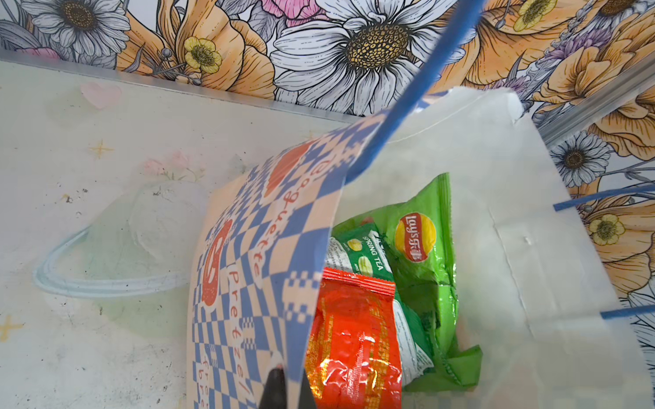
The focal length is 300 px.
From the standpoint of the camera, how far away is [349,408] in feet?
0.601

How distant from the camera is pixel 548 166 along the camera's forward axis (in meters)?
0.259

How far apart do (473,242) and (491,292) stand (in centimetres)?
4.2

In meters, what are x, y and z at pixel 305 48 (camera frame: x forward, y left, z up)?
(0.500, 0.040, 0.240)

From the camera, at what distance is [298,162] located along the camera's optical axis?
0.124 m

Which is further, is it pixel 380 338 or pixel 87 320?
pixel 87 320

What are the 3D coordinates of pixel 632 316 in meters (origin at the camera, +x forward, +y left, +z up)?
(0.202, -0.180, -0.064)

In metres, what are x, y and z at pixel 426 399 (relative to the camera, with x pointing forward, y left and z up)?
(0.258, -0.082, -0.155)

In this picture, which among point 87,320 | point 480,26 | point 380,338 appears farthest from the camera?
point 480,26

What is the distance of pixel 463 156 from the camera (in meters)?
0.294

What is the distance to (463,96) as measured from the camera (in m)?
0.267

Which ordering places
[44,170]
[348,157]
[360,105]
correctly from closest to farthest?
1. [348,157]
2. [44,170]
3. [360,105]

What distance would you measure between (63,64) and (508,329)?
63.1 centimetres

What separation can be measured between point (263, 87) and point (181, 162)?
8.60 inches

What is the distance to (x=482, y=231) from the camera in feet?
0.913

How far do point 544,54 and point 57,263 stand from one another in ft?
2.748

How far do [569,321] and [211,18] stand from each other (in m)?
0.511

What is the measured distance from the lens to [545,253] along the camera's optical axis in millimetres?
242

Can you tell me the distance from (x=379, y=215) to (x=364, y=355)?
133 mm

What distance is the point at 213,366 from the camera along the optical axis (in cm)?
14.0

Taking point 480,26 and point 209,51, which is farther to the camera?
point 480,26

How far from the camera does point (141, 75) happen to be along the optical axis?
45.9cm

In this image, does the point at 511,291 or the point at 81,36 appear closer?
the point at 511,291
